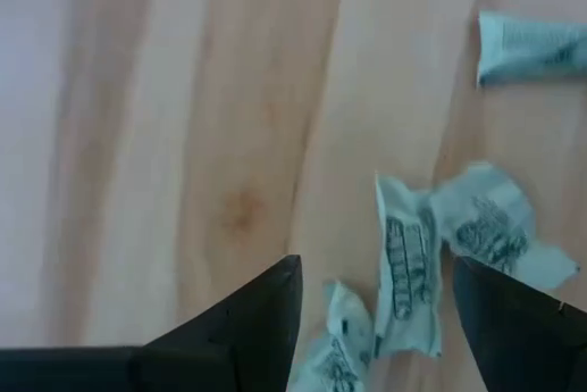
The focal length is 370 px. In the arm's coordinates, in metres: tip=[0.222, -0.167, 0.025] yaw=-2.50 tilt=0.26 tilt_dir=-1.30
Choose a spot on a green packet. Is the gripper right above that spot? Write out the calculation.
Green packet: at (533, 50)
Spot straight below the gripper: (367, 253)
Error right in the picture ~ 0.049 m
Error up in the picture ~ 0.067 m
Picture right, in the arm's axes = (cos(yaw), sin(yaw)) = (cos(-2.50), sin(-2.50)) = (-0.801, -0.598)
Picture up, in the arm's axes = (-sin(yaw), cos(yaw)) = (0.598, -0.801)
Move = error right * picture right + error up * picture up = 0.049 * (-0.801, -0.598) + 0.067 * (0.598, -0.801) = (0.001, -0.083) m
Target = tip + move = (0.222, -0.167) + (0.001, -0.083) = (0.223, -0.250) m
Distance to move = sqrt(0.001**2 + (-0.083)**2) = 0.083 m
Lined up (within 0.02 m)? 0.083 >= 0.02, so no
